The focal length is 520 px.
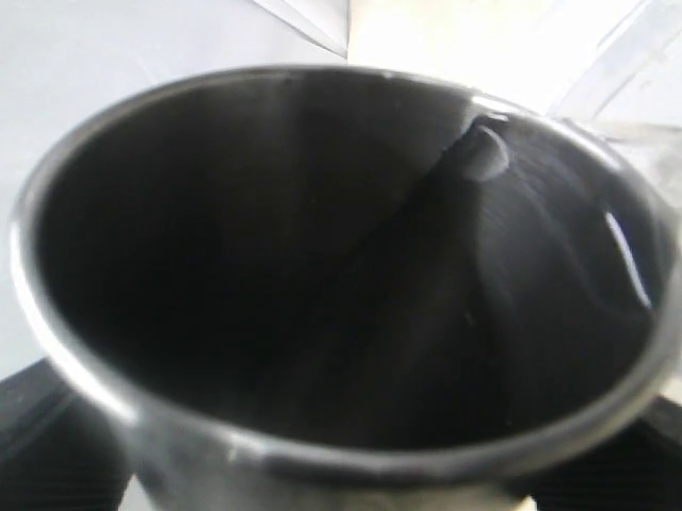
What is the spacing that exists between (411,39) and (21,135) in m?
0.41

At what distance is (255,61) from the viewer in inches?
26.95

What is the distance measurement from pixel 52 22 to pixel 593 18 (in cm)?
49.8

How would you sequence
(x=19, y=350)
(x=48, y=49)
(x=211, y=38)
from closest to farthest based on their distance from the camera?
(x=19, y=350) → (x=48, y=49) → (x=211, y=38)

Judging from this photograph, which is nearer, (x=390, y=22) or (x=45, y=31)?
(x=45, y=31)

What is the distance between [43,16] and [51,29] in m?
0.02

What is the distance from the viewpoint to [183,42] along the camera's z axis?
0.63 m

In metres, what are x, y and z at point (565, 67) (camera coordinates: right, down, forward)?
(0.156, -0.113, 0.365)

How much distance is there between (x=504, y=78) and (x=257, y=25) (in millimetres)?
420

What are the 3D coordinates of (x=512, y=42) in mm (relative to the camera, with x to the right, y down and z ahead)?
(140, -154, 428)

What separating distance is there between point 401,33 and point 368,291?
0.56 metres

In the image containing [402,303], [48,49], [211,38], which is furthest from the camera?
[211,38]

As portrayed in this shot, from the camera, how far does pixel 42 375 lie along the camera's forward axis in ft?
0.25

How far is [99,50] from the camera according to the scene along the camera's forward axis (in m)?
0.55

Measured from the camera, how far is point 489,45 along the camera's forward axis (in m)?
0.46

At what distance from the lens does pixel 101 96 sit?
20.78 inches

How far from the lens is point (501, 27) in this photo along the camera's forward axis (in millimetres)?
449

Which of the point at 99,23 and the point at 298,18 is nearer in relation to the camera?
the point at 99,23

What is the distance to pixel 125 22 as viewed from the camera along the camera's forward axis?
0.59 m

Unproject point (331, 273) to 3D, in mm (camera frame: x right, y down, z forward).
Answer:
(-2, 12, 147)

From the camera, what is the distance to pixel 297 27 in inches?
30.35

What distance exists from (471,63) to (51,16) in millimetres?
421

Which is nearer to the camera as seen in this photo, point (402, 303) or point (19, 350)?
point (402, 303)
